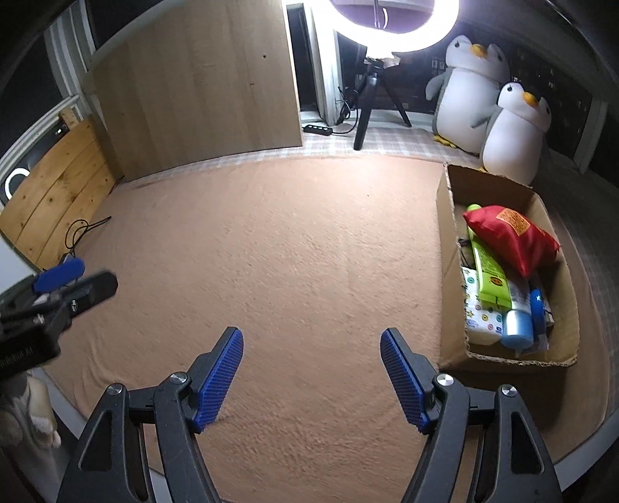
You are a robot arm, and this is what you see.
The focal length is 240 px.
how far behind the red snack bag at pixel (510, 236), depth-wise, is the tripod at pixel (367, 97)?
about 18.4 centimeters
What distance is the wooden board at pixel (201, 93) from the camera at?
about 36.8 centimeters
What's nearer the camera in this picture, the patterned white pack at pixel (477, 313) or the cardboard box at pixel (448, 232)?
the patterned white pack
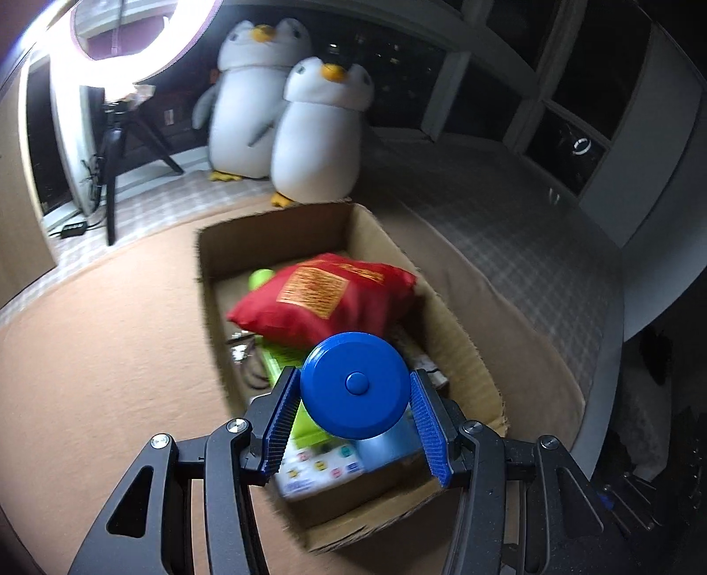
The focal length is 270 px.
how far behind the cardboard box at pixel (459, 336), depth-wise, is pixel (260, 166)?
about 15.9 centimeters
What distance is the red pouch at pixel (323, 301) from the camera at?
about 17.0 centimeters
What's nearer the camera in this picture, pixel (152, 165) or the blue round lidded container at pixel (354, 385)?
the blue round lidded container at pixel (354, 385)
